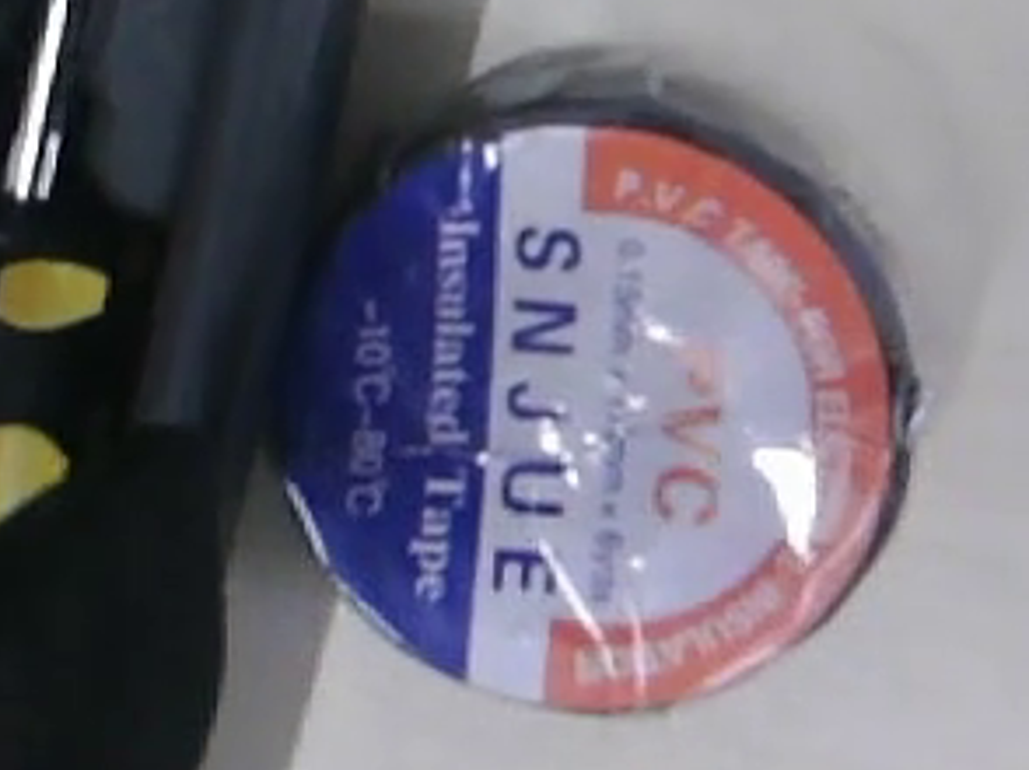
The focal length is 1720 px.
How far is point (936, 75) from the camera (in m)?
0.146
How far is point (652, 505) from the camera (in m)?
0.139
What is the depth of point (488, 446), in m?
0.140
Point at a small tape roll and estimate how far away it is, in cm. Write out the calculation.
Pixel: (600, 386)
Edges: (384, 173), (813, 625)
Size in pixels = √((813 − 384)² + (625 − 173)²) = 623 px
Actual size ≈ 5.0 cm
Distance = focal length × actual size / size in pixels = 1720 × 5.0 / 623 = 13.8 cm
